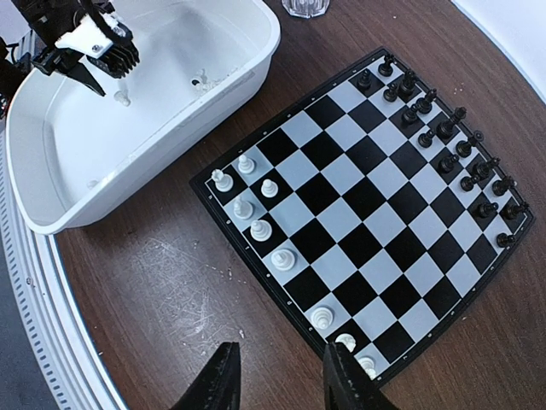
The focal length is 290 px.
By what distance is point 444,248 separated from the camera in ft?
0.817

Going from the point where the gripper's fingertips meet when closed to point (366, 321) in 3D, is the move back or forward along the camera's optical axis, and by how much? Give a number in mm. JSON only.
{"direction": "forward", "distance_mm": 150}

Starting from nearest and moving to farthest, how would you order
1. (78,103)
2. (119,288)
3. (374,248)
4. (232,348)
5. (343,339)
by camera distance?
(232,348)
(343,339)
(374,248)
(119,288)
(78,103)

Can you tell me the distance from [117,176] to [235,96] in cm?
13.5

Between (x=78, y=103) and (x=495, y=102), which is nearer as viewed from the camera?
(x=495, y=102)

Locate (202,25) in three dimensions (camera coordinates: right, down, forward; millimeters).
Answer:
(-108, -257, 357)

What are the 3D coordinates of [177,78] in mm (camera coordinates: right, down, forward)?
(-129, -161, 337)

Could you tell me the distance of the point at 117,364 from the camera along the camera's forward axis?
266 millimetres

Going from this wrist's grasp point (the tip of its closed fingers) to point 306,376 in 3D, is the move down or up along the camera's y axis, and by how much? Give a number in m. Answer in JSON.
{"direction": "down", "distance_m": 0.116}

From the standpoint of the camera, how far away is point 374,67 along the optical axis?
30.0cm

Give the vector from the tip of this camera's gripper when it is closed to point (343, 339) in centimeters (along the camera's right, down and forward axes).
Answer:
(5.7, 6.7, 14.1)

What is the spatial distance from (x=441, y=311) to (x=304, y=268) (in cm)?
14.3

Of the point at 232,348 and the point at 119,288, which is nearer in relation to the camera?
the point at 232,348

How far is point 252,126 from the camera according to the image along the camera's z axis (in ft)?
1.026

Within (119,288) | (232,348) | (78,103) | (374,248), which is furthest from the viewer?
(78,103)

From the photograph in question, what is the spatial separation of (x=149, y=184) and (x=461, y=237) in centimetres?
34.0

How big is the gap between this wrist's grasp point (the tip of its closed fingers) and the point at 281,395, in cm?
20.8

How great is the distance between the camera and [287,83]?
32.2cm

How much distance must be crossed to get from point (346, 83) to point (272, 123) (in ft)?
0.316

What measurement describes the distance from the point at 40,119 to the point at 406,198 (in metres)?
0.512

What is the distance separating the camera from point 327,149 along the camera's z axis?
28.2 cm

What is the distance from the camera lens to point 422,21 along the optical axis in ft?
1.090

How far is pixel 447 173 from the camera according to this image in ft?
0.866

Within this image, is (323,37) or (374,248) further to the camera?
(323,37)

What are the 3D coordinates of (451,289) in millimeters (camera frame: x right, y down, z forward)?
(170, 85, 239)

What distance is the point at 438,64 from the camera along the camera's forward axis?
31.3cm

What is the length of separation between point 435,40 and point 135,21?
44.6cm
